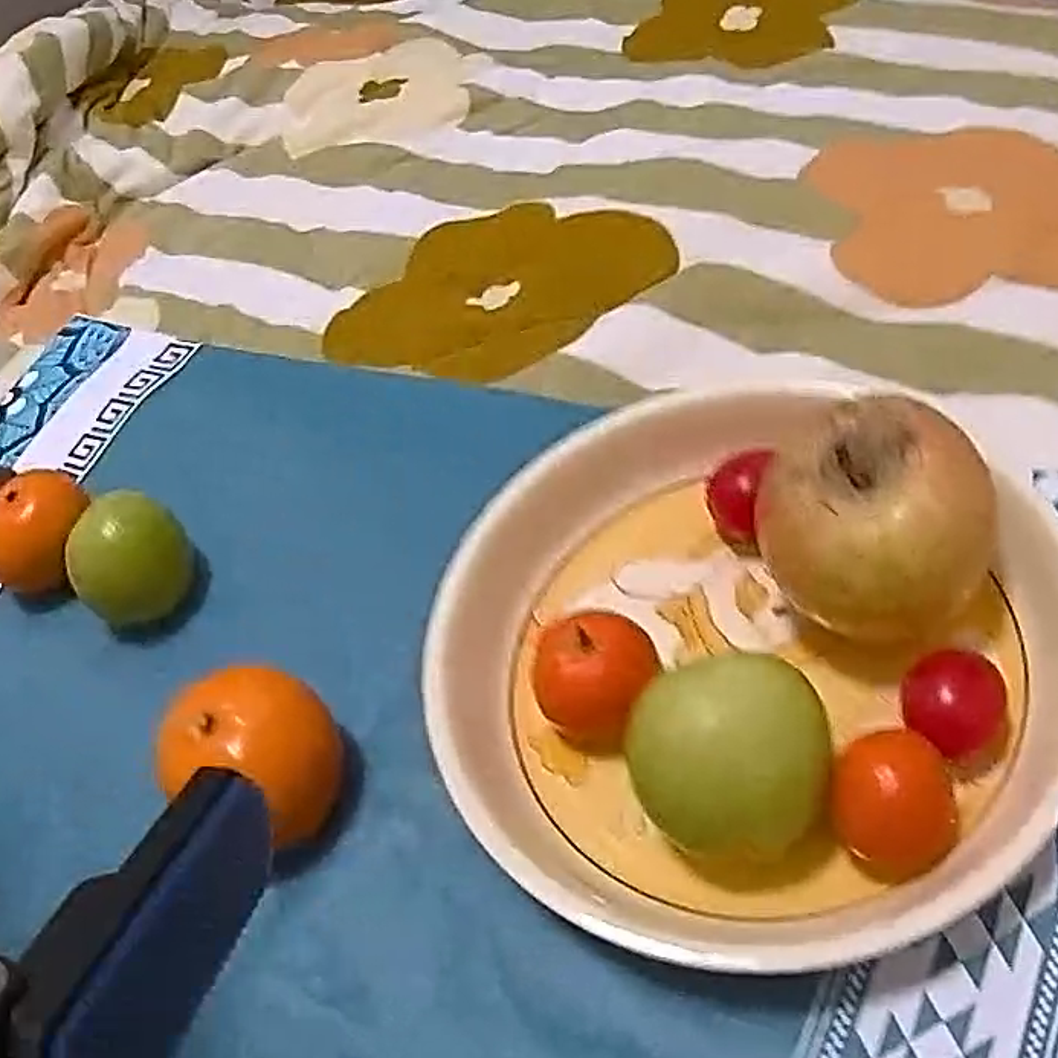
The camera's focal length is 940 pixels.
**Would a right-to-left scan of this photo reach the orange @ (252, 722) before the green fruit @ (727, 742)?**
no

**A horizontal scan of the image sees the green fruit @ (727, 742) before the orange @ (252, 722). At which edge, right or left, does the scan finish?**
left

